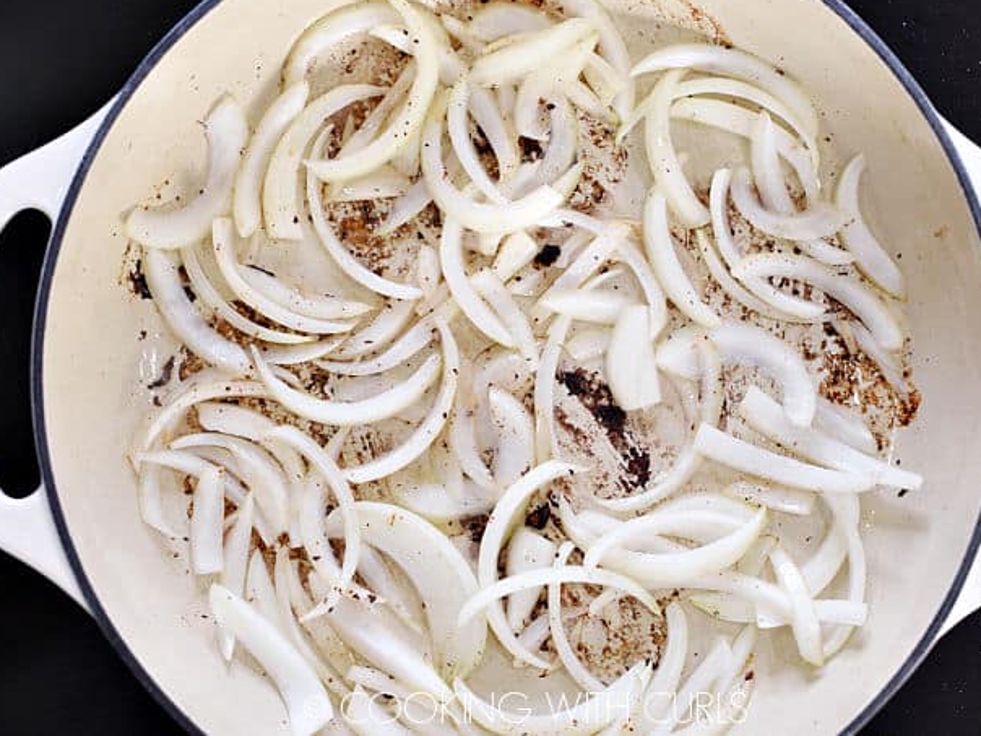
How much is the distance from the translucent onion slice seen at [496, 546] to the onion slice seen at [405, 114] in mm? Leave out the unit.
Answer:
150
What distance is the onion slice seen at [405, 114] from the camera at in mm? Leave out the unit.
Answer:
591
